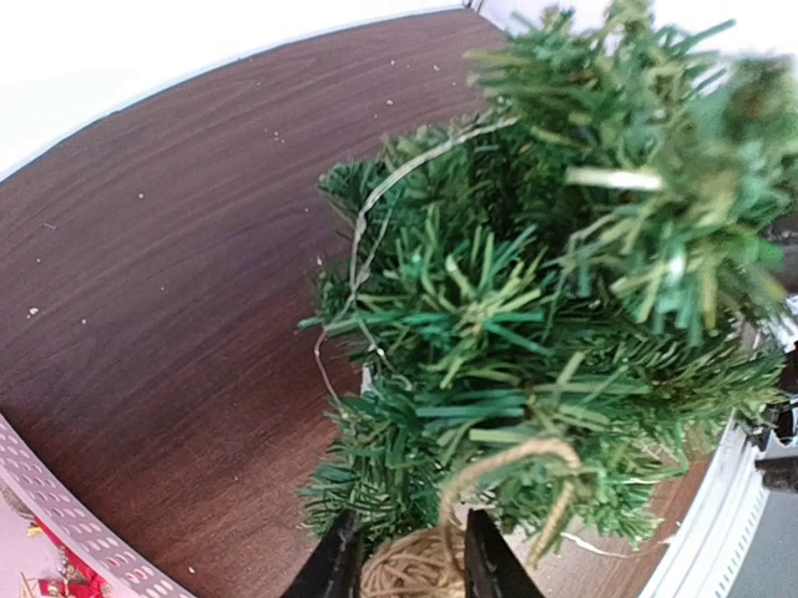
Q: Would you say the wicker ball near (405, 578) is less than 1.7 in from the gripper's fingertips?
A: Yep
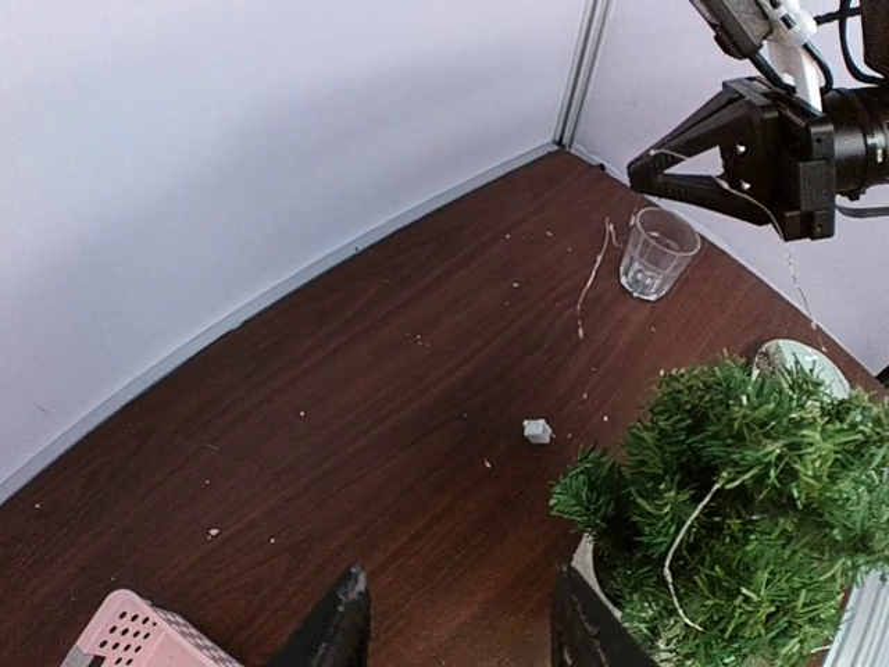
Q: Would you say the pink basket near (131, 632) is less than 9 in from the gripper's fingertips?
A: Nope
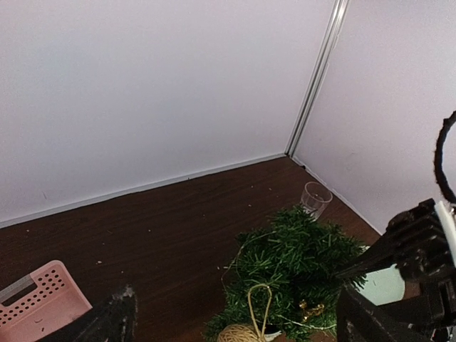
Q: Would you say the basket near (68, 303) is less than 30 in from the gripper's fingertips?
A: Yep
